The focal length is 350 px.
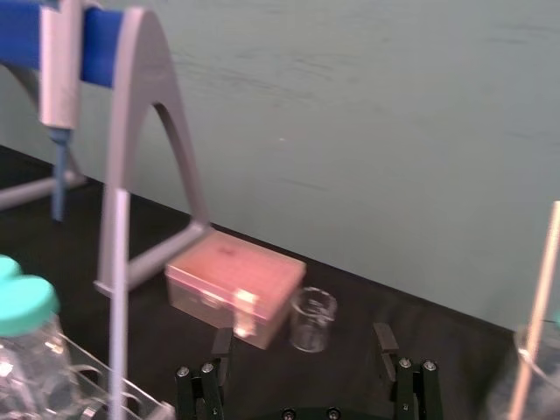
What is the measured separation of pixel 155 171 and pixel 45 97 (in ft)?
1.956

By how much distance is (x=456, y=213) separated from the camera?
2.029 feet

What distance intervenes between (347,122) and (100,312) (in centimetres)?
50.4

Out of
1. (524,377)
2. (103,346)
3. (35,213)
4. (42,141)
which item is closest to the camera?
(524,377)

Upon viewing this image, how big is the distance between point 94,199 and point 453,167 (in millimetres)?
599

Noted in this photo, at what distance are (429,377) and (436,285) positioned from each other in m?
0.610

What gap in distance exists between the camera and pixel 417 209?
25.54 inches

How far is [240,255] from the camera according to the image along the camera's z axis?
0.367 m

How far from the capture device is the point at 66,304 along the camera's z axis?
34.9cm

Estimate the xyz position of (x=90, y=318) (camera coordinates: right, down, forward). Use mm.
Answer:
(-190, 102, 336)

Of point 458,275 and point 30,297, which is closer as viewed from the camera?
point 30,297

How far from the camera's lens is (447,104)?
55.6cm

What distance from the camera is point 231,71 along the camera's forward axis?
70.2 centimetres

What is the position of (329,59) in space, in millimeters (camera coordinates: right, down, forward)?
(82, -277, 610)

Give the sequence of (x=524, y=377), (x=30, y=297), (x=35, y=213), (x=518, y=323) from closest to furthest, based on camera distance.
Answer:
1. (x=30, y=297)
2. (x=524, y=377)
3. (x=35, y=213)
4. (x=518, y=323)

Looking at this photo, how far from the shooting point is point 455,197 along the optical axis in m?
0.609

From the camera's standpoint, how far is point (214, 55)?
2.310 ft

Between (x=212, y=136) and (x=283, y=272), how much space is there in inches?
20.57

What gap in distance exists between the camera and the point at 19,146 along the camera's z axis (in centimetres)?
117.6

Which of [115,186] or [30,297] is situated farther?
[115,186]

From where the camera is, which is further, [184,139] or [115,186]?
[184,139]

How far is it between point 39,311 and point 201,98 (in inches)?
25.53

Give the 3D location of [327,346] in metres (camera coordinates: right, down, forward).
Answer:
(0.043, 0.128, 0.334)
